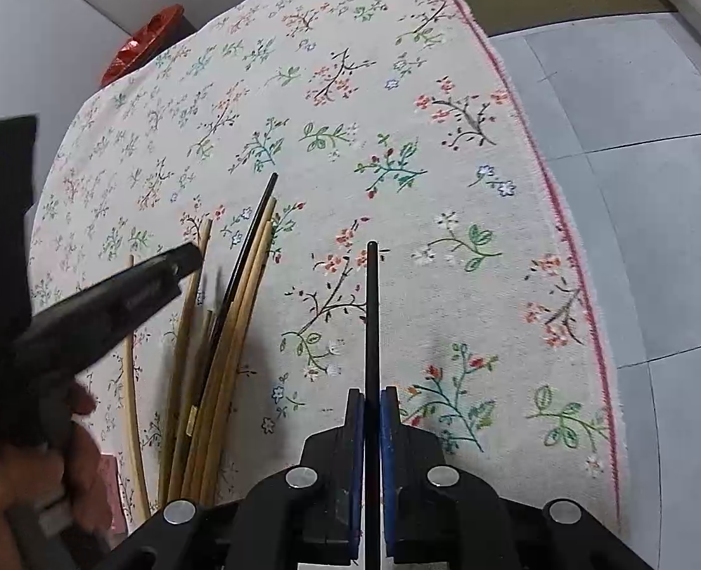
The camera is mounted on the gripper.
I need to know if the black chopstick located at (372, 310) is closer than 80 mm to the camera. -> no
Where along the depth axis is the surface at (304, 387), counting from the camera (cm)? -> 19.0 cm
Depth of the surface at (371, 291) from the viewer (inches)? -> 5.5 in
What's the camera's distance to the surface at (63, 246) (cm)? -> 42.0 cm
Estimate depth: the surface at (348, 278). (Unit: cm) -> 19.8 cm
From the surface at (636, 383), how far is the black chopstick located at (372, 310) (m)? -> 0.401 m
